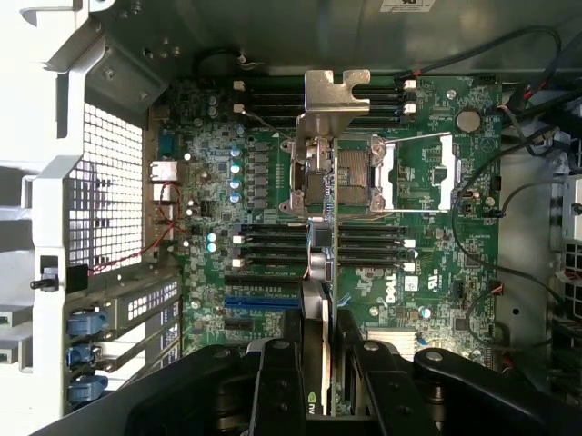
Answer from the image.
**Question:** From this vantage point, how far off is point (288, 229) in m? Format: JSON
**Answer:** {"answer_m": 0.323}

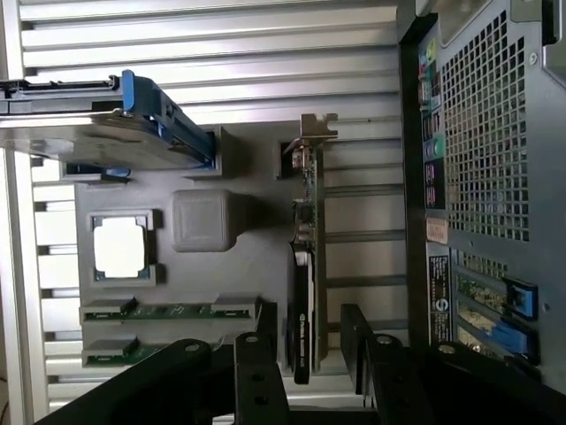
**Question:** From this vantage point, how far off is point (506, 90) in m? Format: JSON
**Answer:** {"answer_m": 0.169}

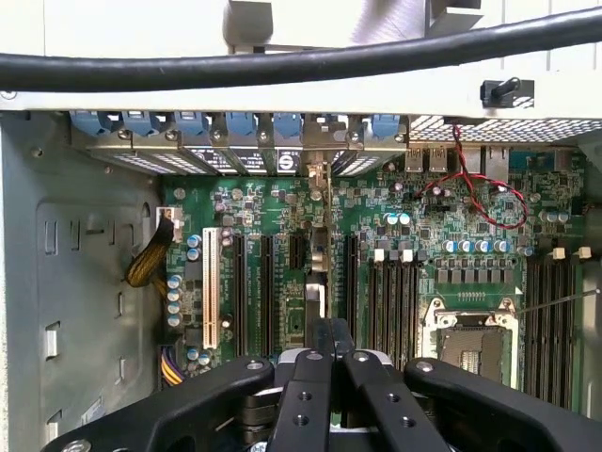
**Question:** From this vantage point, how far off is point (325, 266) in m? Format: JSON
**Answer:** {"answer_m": 0.206}

